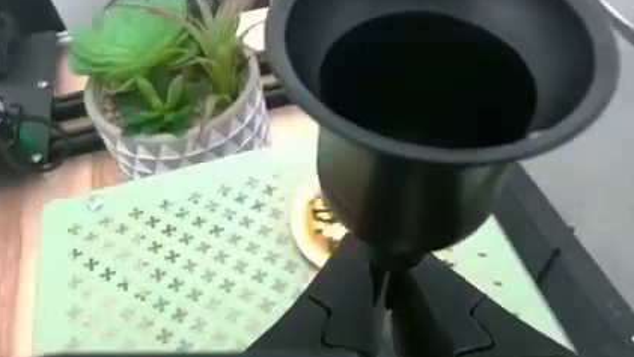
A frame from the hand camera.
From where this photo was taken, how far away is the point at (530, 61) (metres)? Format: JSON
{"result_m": 0.073}
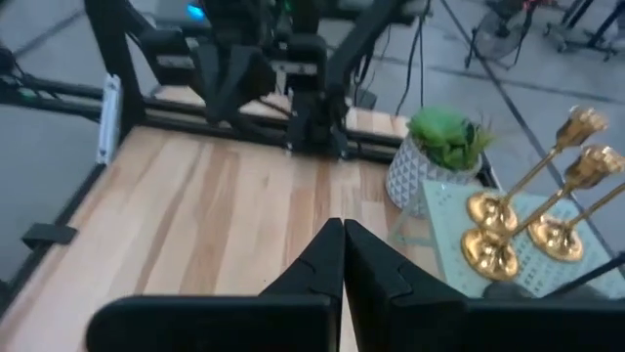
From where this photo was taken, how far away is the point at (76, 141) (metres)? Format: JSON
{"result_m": 0.609}
